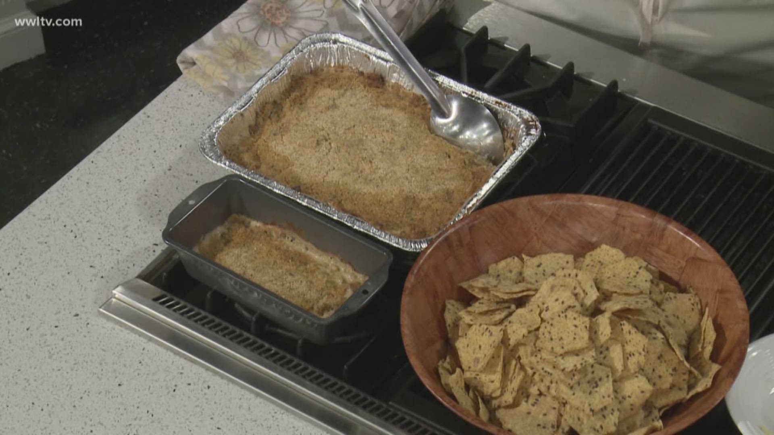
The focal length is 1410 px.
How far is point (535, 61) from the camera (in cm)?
160.7
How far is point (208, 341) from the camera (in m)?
1.314
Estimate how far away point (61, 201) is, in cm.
146.5
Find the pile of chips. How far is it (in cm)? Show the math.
Position in the image: (575, 344)
Opposite edges: (450, 346), (712, 344)
Size in the image = sqrt((712 - 450)^2 + (346 - 344)^2) = 262 px
True size ≈ 22.7 cm
Distance = focal length * true size / size in the image = 1410 * 22.7 / 262 = 122.2 cm
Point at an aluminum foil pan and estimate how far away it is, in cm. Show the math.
Position in the image: (368, 63)
Opposite edges: (229, 108), (533, 142)
Size in the image = sqrt((533 - 229)^2 + (142 - 108)^2) = 306 px
True size ≈ 32.9 cm
Distance = focal length * true size / size in the image = 1410 * 32.9 / 306 = 151.6 cm
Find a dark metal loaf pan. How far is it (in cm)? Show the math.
Position in the image: (278, 214)
Opposite edges: (174, 209), (374, 294)
Size in the image = sqrt((374 - 174)^2 + (294 - 209)^2) = 217 px
True size ≈ 20.8 cm
Distance = focal length * true size / size in the image = 1410 * 20.8 / 217 = 135.2 cm
